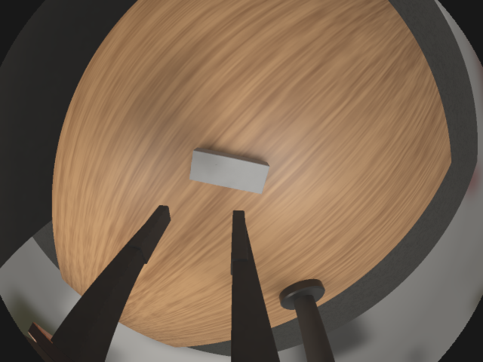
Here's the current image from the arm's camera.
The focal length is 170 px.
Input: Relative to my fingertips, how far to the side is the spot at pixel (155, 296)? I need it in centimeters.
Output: The horizontal offset in the image from the tool tip to the spot at pixel (155, 296) is 15.9 centimeters to the left.
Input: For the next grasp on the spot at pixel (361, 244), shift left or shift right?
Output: To center on the spot at pixel (361, 244), the arm must translate right.
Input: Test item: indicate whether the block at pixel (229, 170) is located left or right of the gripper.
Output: Horizontally, the block at pixel (229, 170) is offset from the gripper to the right.
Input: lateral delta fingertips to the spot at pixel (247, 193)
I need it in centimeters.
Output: In the left-right direction, the spot at pixel (247, 193) is displaced from the claw by 3.4 centimeters to the right.
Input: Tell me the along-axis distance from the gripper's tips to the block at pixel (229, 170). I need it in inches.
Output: In the gripper's forward direction, the gap from the tips to the block at pixel (229, 170) measures 2.6 inches.
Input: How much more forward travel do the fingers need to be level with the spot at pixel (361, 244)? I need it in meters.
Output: The gripper's remaining advance to be level with the spot at pixel (361, 244) is 0.081 meters.
